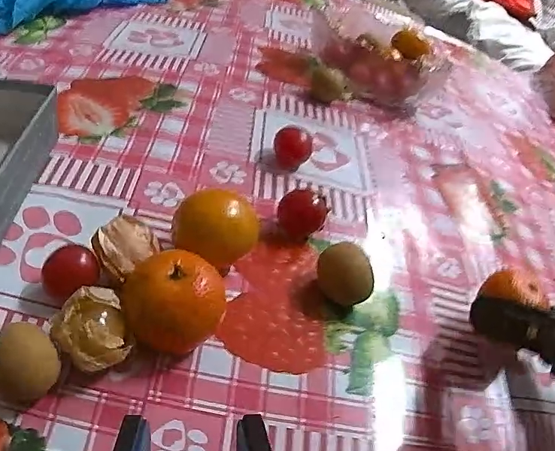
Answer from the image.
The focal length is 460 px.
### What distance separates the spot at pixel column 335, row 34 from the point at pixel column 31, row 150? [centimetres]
About 25.1 centimeters

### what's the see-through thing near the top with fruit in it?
It's a clear bowl.

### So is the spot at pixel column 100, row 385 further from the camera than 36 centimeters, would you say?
No

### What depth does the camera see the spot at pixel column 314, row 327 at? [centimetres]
About 19.3 centimeters

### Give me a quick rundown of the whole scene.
Various small fruits, including orange citrus, red round ones, brown ones and a couple in papery husks, are spread over a patterned tablecloth. A clear bowl with more fruit sits toward the back, and the edge of a grey container shows at the left. Dark gripper tips are visible at the bottom, and another dark object is next to an orange fruit on the right.

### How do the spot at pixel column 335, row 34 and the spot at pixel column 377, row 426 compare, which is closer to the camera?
The spot at pixel column 377, row 426

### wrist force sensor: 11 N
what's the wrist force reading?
11 N

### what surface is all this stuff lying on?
A pink and white checked tablecloth with strawberry and paw prints.

